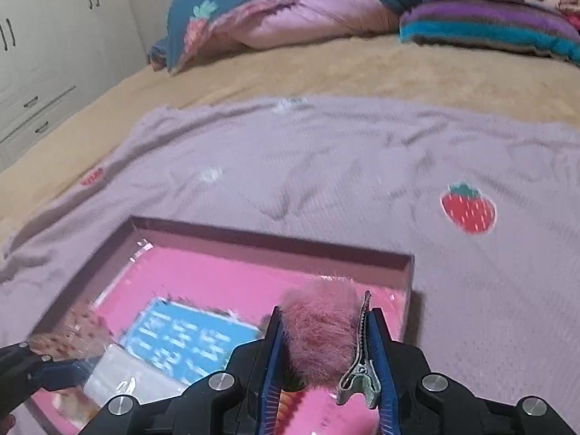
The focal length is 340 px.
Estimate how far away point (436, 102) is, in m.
0.527
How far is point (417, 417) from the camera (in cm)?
6.8
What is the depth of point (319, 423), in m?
0.188
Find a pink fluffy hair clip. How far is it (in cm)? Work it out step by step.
Pixel: (319, 314)
Edge pixels: (284, 331), (357, 333)
Size in pixels = √((357 - 284)² + (333 - 331)²) = 73 px
Actual size ≈ 2.5 cm
Distance from the camera = focal length × actual size / size in pixels = 340 × 2.5 / 73 = 11.6 cm
